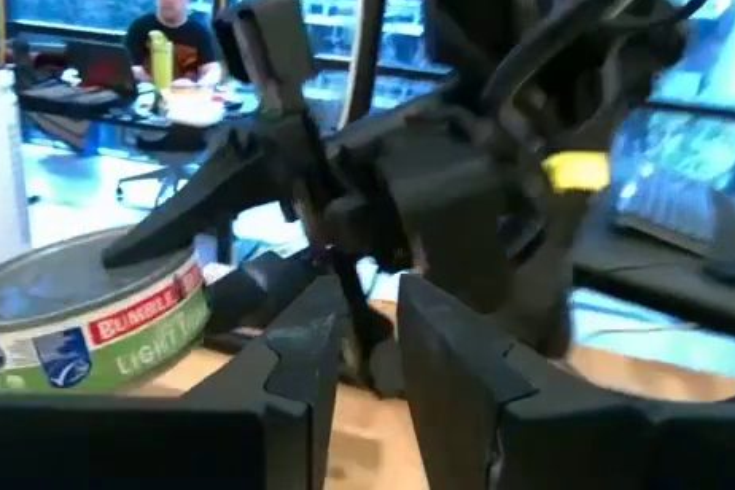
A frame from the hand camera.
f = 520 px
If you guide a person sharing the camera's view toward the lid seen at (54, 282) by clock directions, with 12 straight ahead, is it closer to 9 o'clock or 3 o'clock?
9 o'clock
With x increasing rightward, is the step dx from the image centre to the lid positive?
no
